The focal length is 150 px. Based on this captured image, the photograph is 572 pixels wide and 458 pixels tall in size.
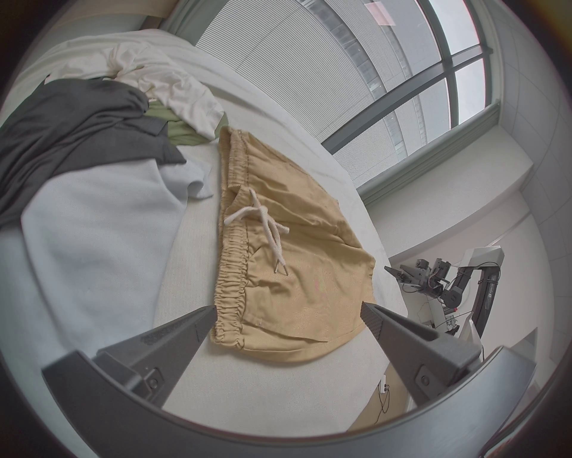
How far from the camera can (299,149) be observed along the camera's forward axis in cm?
55.8

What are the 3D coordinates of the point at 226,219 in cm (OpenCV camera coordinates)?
(-6.6, -1.2, 16.7)

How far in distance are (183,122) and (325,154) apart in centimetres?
102.6

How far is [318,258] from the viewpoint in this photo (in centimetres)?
29.6

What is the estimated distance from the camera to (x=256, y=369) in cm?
12.2

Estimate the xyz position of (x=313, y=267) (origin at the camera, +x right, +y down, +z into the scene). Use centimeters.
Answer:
(4.9, 6.9, 27.3)

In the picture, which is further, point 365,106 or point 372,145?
point 372,145

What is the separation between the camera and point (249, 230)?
190 mm

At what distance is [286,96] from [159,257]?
4.313 feet

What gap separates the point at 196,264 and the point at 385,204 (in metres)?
2.246

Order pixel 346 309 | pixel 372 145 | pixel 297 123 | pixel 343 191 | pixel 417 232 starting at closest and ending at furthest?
pixel 346 309 < pixel 343 191 < pixel 297 123 < pixel 372 145 < pixel 417 232

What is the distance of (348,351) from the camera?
0.758ft

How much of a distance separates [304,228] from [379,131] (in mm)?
1560

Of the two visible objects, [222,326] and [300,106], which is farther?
[300,106]

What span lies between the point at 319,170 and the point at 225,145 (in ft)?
1.534

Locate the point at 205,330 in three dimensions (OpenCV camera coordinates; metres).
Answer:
(-0.047, 0.058, 0.073)

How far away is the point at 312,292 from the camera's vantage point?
245 mm

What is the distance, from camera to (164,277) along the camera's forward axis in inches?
4.34

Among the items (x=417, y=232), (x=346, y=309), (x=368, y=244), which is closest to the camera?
(x=346, y=309)

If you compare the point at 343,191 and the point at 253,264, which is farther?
the point at 343,191

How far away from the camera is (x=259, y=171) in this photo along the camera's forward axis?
221 millimetres

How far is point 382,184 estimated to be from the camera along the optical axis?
5.317ft

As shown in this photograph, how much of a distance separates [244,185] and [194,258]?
0.389 feet
